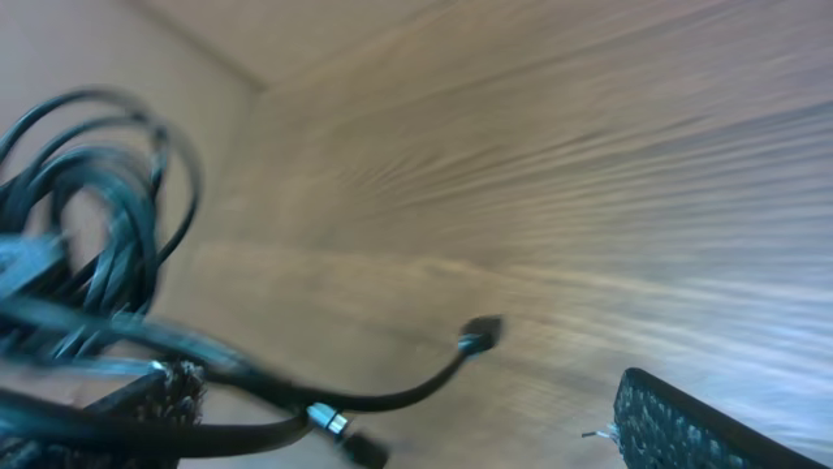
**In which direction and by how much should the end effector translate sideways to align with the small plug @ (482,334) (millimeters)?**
Best guess: 56 millimeters right.

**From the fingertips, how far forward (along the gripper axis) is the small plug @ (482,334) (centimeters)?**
Looks like 21.4 centimeters.

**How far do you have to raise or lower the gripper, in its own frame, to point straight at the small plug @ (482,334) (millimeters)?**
Move the gripper 152 millimeters down.

